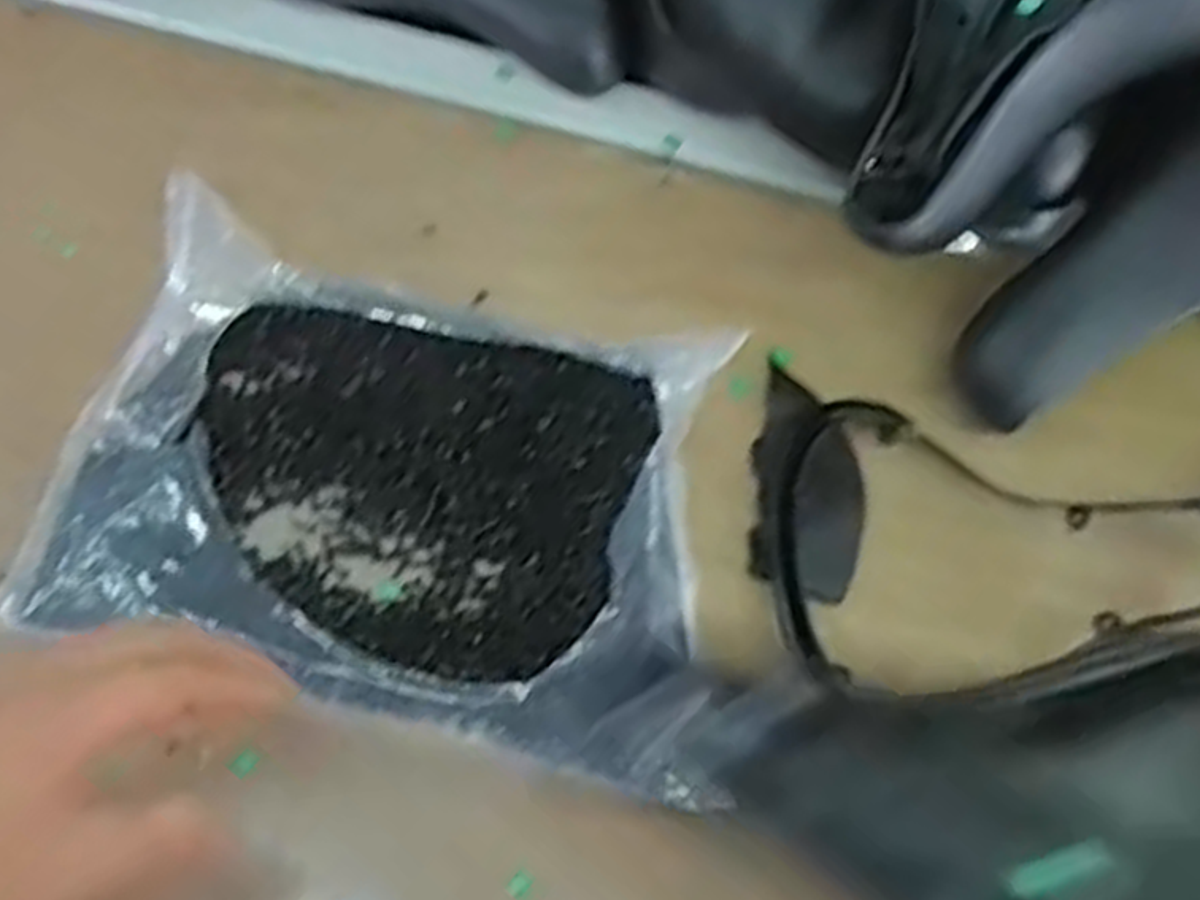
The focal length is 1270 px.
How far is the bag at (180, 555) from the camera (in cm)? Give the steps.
Edge pixels: (0, 609), (729, 804)
Actual size ~ 34.5 cm
Size in the image = sqrt((729 - 0)**2 + (804 - 609)**2) = 755 px
Depth = focal length * actual size / size in the image = 1270 * 34.5 / 755 = 58.0 cm
